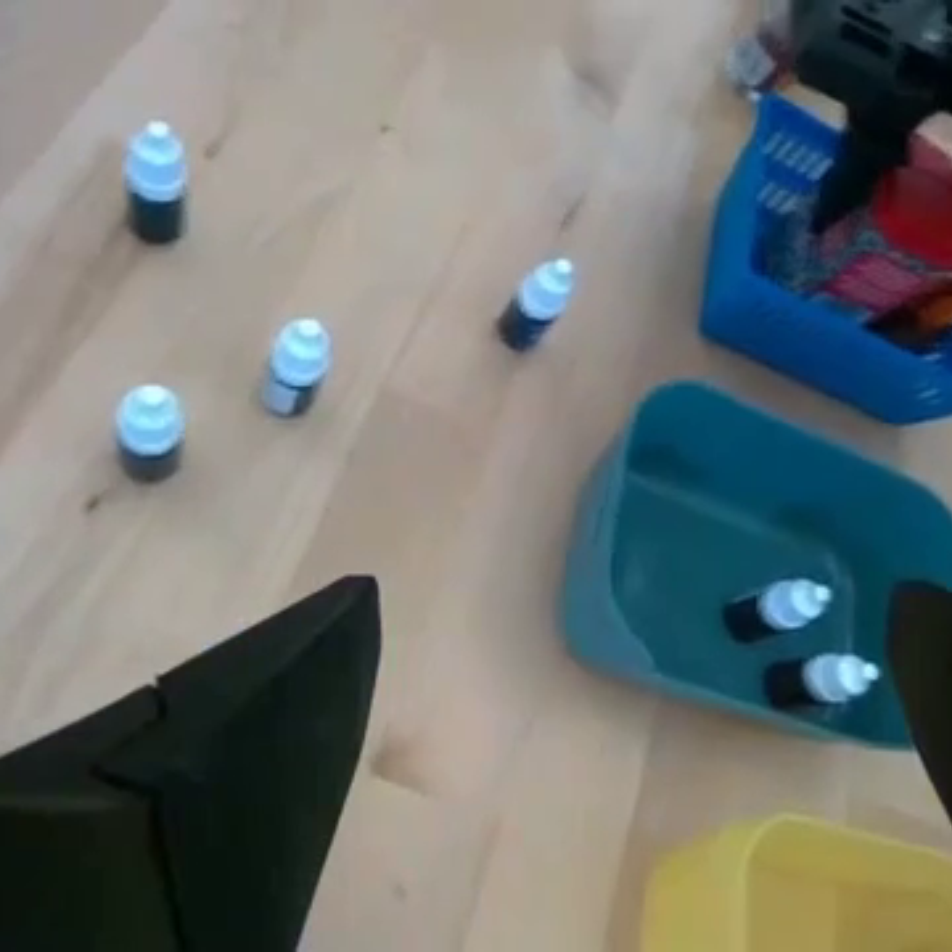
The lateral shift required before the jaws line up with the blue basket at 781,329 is 8.5 centimeters to the right.
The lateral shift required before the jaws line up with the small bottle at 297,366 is 9.5 centimeters to the left.
